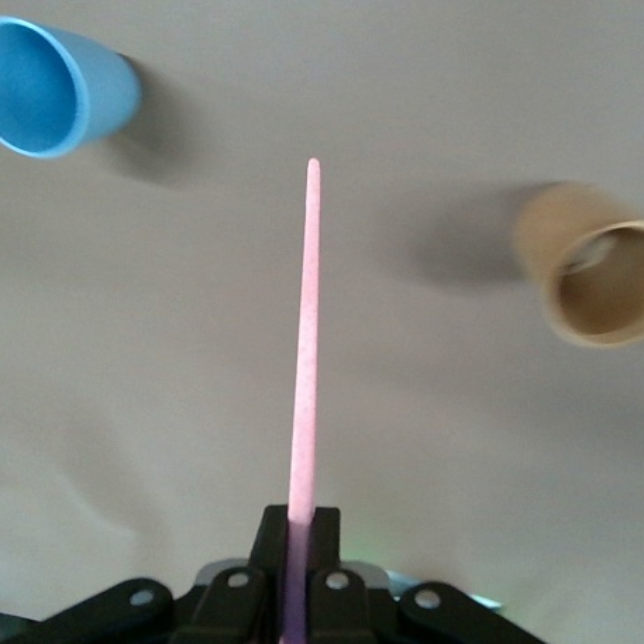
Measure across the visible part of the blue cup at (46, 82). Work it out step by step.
True span ≈ 8.1 cm
Opposite edges: (23, 154), (64, 31)
Span in the image = √((64 - 23)² + (154 - 31)²) = 130 px
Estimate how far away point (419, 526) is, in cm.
58.9
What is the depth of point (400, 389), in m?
0.514
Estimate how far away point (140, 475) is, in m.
0.603
